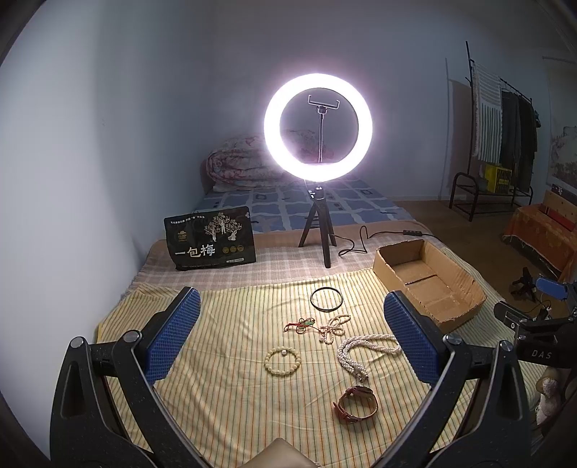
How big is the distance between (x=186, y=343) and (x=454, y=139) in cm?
254.2

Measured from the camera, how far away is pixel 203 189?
1225mm

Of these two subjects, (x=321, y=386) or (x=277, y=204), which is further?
(x=277, y=204)

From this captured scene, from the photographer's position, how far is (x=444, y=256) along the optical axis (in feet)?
1.47

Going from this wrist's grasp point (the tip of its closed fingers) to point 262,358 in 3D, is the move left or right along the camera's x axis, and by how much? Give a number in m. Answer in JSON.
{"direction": "left", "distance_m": 0.044}

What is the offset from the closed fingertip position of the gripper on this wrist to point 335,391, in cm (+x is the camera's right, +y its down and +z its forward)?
(6.8, 20.9, 12.7)

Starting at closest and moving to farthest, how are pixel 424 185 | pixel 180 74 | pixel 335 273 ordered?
pixel 335 273, pixel 180 74, pixel 424 185

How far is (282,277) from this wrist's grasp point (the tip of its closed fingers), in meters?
0.40

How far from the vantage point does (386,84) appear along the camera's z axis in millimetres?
1436

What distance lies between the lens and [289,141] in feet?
1.54

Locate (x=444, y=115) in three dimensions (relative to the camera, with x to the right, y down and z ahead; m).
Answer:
(1.498, -1.081, 1.555)

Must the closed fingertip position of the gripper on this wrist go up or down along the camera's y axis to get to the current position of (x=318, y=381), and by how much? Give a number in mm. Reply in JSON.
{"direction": "down", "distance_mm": 199}

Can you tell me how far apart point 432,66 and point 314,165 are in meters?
2.05

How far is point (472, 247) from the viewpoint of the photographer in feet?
3.71

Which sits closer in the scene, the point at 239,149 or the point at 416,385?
the point at 416,385

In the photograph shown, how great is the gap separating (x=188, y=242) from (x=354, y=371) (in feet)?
1.56

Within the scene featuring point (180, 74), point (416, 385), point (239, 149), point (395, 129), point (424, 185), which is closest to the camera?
point (416, 385)

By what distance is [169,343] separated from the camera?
2.88 inches

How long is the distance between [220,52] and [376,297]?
1801 mm

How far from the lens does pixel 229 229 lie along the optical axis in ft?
1.81

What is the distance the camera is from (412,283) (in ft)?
1.49

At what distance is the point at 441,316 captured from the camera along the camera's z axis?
0.35 meters

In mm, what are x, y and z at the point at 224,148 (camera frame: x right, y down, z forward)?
(-366, -443, 1154)

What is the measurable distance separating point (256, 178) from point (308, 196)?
0.32 m

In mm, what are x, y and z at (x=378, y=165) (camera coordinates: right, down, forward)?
(770, -535, 1765)

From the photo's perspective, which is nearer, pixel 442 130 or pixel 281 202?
pixel 281 202

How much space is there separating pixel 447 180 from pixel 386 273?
2092 mm
